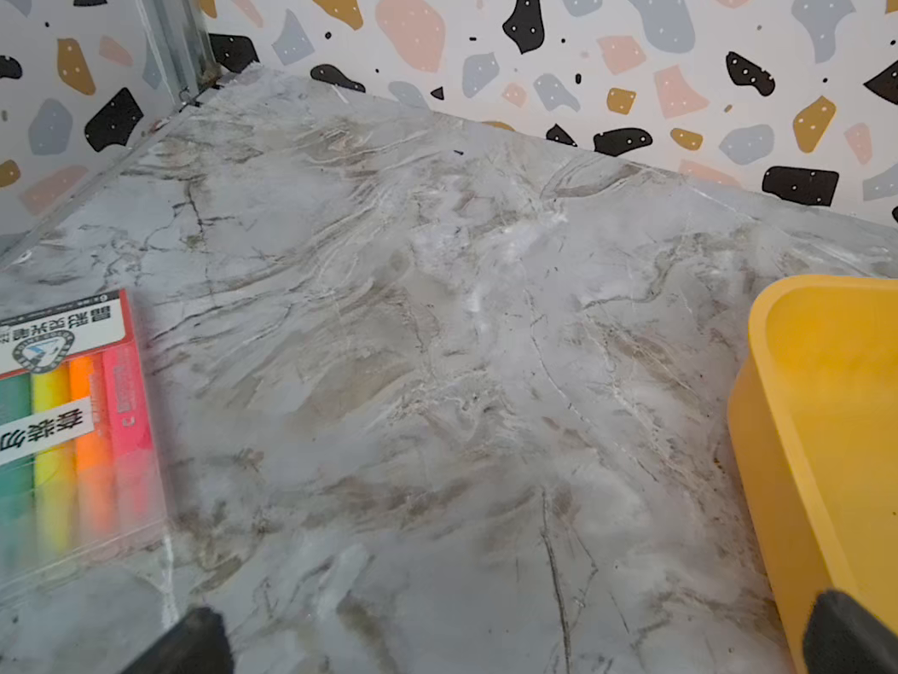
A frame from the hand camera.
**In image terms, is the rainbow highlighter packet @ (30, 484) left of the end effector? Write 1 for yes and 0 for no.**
1

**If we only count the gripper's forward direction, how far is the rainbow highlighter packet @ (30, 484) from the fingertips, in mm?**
116mm more.

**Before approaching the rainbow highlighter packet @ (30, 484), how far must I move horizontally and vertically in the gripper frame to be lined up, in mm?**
It's 193mm to the left and 77mm down.

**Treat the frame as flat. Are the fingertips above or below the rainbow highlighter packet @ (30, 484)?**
The fingertips appear below the rainbow highlighter packet @ (30, 484) in the frame.

